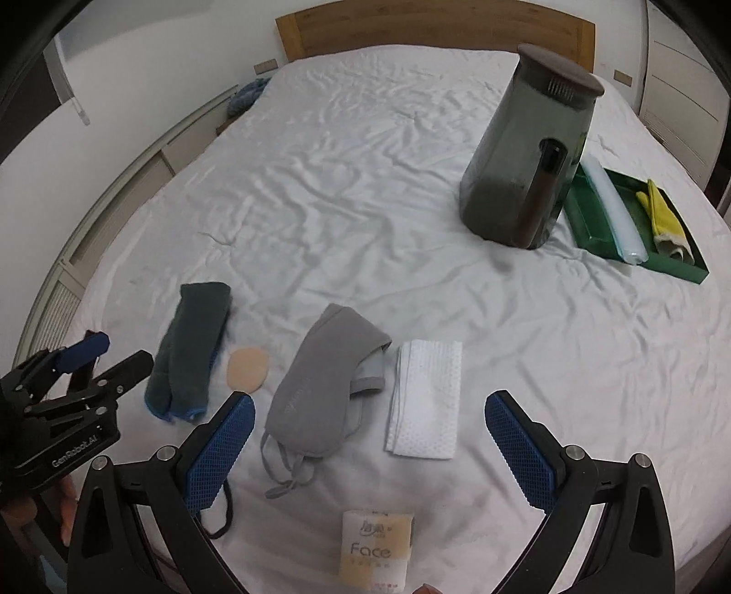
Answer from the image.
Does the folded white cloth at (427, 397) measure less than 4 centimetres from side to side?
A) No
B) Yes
A
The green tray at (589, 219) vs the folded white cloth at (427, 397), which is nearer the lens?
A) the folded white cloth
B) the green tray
A
